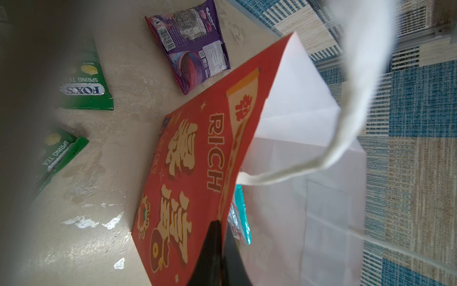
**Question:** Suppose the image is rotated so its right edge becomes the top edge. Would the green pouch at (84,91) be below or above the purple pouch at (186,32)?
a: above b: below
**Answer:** b

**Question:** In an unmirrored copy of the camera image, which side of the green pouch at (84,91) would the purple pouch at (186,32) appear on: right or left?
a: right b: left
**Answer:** a

